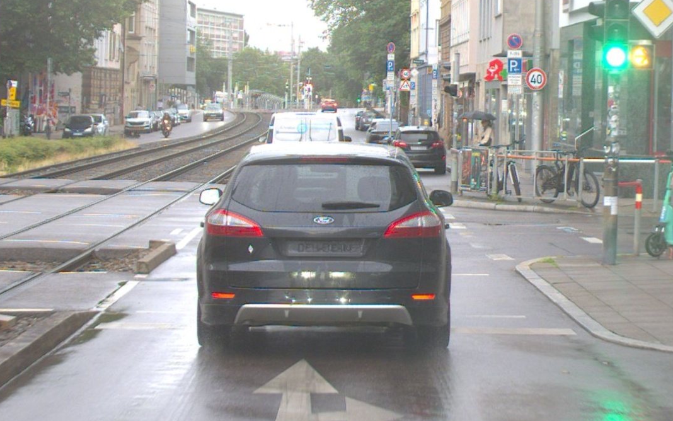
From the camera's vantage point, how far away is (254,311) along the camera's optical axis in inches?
556

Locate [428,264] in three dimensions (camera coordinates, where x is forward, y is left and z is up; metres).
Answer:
(14.26, -0.60, -0.35)

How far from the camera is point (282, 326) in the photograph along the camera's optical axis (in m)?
14.3

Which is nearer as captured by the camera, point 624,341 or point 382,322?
point 382,322

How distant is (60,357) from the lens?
1473 centimetres

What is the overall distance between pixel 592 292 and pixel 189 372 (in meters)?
7.25

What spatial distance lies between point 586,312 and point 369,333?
3.88 metres

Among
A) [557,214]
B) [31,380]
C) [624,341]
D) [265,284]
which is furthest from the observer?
[557,214]

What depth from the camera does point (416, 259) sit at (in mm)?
14251

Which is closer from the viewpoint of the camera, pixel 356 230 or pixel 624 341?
pixel 356 230

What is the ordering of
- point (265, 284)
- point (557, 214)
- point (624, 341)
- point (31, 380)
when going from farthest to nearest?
point (557, 214) → point (624, 341) → point (265, 284) → point (31, 380)

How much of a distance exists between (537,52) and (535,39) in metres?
0.38

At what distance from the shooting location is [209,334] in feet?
47.2

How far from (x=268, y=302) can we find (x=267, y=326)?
20 centimetres

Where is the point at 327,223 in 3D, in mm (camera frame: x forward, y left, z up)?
(14187, 60, -84)

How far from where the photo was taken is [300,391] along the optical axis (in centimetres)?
1290

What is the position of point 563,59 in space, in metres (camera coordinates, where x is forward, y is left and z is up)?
(58.67, -6.17, 4.09)

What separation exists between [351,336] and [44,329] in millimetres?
3219

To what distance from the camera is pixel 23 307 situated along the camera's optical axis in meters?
18.5

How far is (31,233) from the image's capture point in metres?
30.5

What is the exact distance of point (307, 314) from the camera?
46.4 feet

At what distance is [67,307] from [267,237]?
15.5 feet

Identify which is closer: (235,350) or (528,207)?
(235,350)
